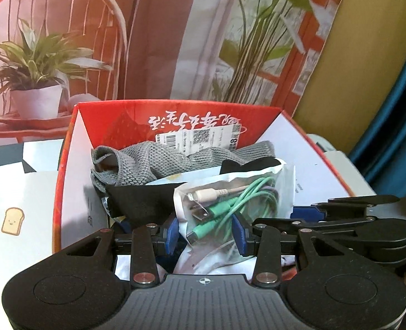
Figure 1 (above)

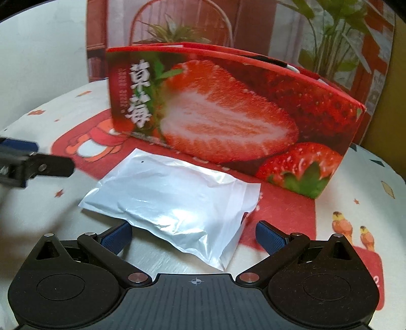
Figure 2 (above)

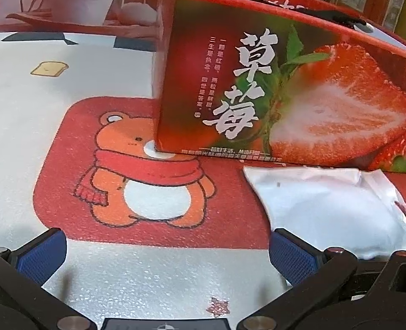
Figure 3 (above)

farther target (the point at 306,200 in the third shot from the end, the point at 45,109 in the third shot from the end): The point at 45,109 in the third shot from the end
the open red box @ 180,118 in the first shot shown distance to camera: 255mm
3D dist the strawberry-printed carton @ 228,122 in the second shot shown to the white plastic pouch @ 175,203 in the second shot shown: 104mm
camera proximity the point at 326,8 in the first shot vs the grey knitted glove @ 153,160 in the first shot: The grey knitted glove @ 153,160 in the first shot
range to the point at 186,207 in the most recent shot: 210mm
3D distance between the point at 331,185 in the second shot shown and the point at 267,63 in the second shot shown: 198mm
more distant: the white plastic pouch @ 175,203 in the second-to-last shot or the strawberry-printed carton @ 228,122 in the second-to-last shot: The strawberry-printed carton
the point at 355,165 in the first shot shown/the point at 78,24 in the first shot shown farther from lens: The point at 355,165 in the first shot shown
